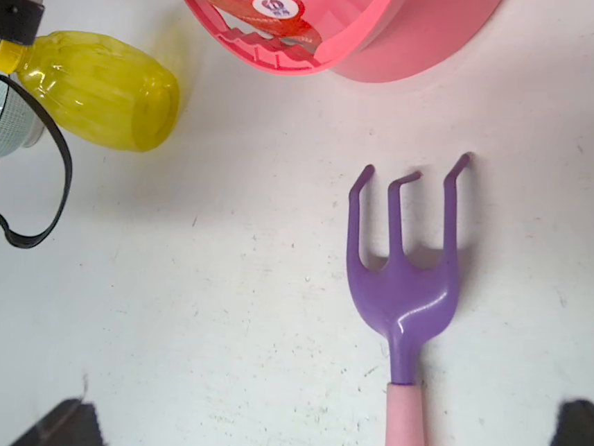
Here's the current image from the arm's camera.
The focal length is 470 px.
**Which is closest to the camera between the purple fork at (402,278) and the spot at pixel (157,310)? Tell me briefly.**
Pretty sure it's the purple fork at (402,278).

**Measure how far the spot at pixel (97,279) and the spot at pixel (493,375) are from each other. Tell me briefly.**
approx 36.4 cm

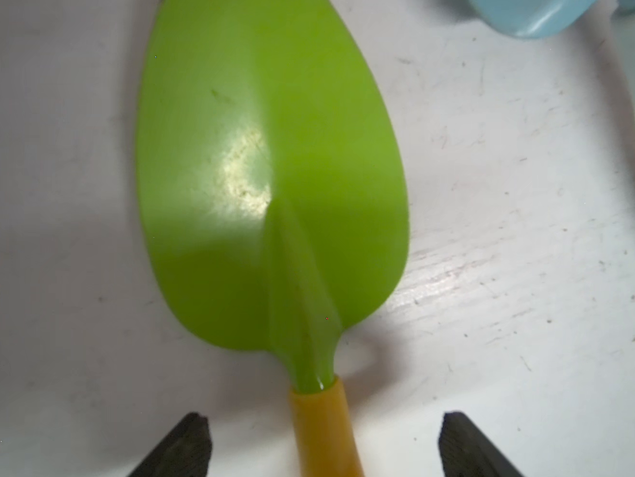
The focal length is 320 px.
**Which is closest to the camera between the spot at pixel (59,341) and the bench at (519,359)? Tell me briefly.**
Pretty sure it's the spot at pixel (59,341).

**Measure how far the green shovel at (269,161) and the bench at (519,359) are from each other. Tell me briefly.**
approx 11.0 cm

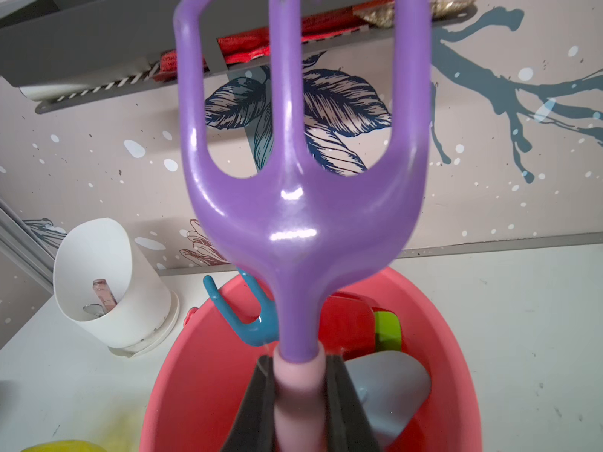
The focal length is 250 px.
**Which is closest to the camera between the spot at pixel (517,163) and the spot at pixel (478,344)? Tell me briefly.**
Pretty sure it's the spot at pixel (478,344).

**Measure how far the spot at pixel (478,344) and the spot at pixel (366,374) are from each other. Tell me briefly.**
approx 21.8 cm

